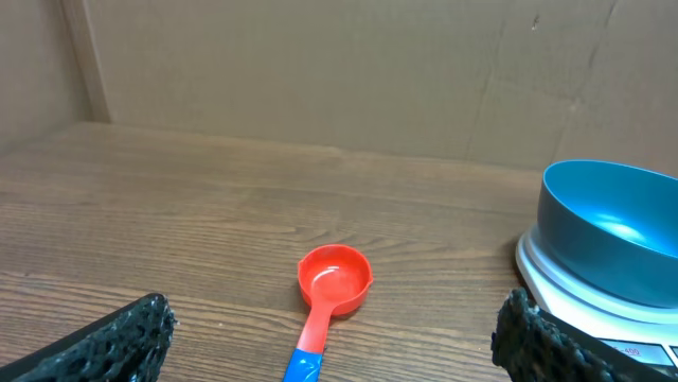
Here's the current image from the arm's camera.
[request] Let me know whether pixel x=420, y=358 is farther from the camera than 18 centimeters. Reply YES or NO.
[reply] YES
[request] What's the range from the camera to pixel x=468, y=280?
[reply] around 34.7 centimeters
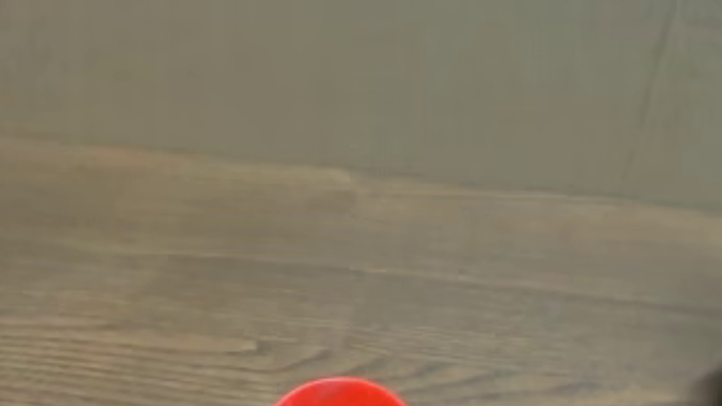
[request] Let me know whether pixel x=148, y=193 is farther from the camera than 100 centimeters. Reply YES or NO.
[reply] NO
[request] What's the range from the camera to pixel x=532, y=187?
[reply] around 61.3 centimeters
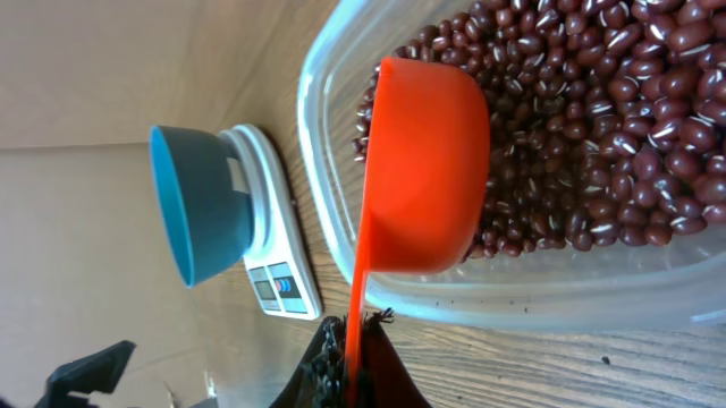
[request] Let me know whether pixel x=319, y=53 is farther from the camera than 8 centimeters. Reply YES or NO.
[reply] YES
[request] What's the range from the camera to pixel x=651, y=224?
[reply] around 9.5 centimeters
